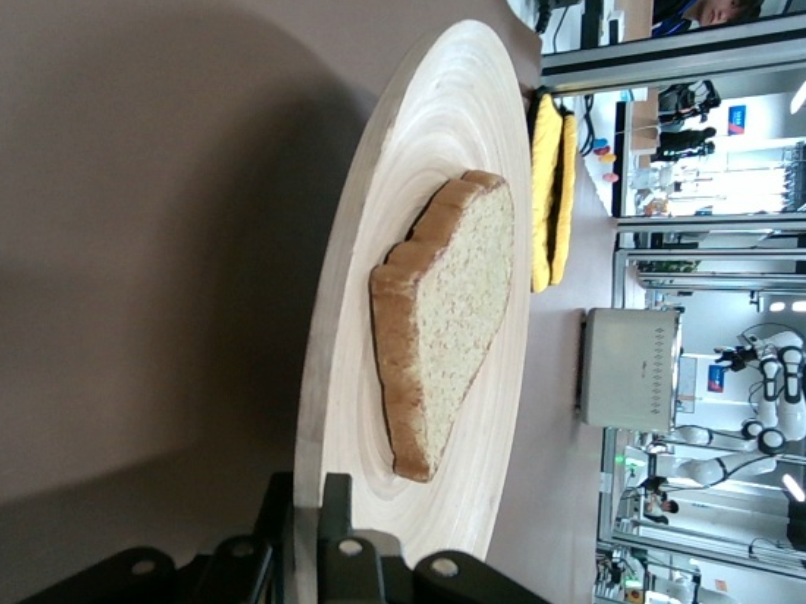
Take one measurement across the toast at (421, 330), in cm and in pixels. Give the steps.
Actual size ~ 13.5 cm
Edge pixels: (384, 417), (490, 173)
Apparent size = sqrt((490 - 384)**2 + (417 - 173)**2) = 266 px
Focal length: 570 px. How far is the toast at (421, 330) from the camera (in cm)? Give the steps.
Distance from the camera = focal length * actual size / apparent size = 570 * 13.5 / 266 = 28.9 cm
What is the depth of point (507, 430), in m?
0.396
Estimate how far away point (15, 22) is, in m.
0.144
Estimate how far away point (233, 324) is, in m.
0.221
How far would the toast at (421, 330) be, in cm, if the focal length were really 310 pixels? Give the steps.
Distance from the camera = focal length * actual size / apparent size = 310 * 13.5 / 266 = 15.7 cm
